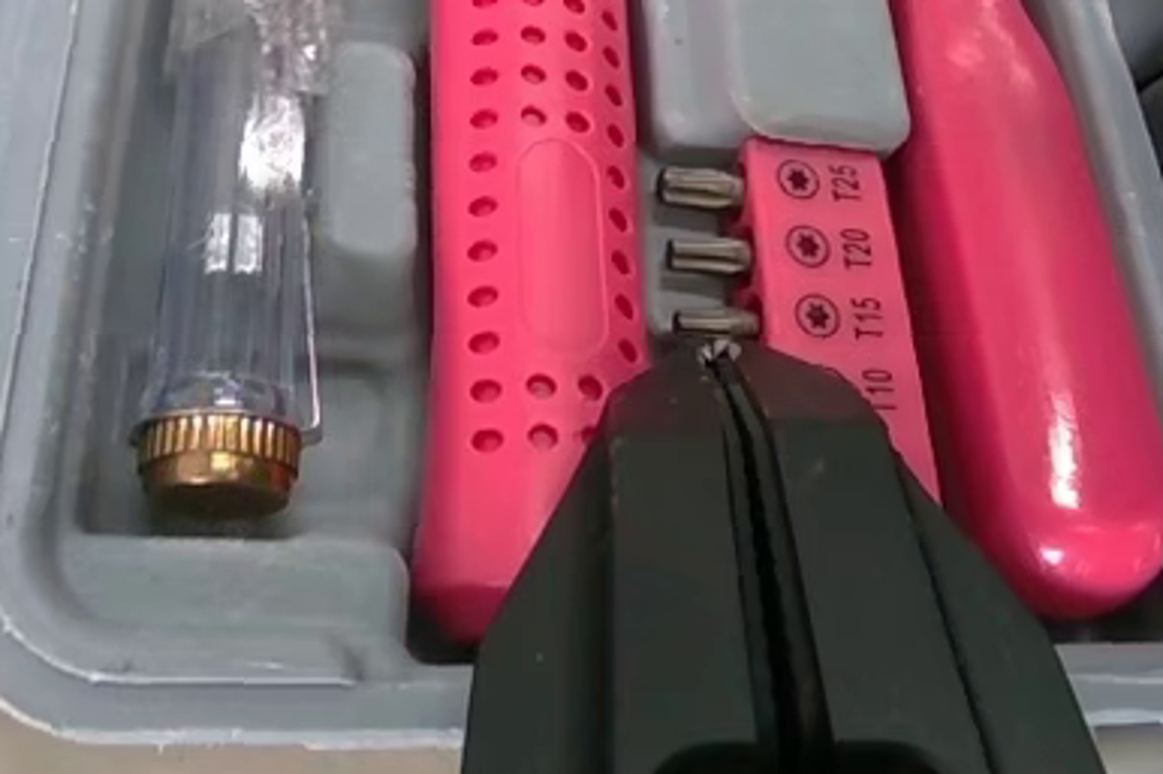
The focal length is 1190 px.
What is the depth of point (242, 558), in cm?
8.8
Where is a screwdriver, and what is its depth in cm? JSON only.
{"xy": [531, 118], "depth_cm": 10.8}
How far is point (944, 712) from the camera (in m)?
0.06
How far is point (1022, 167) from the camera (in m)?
0.12
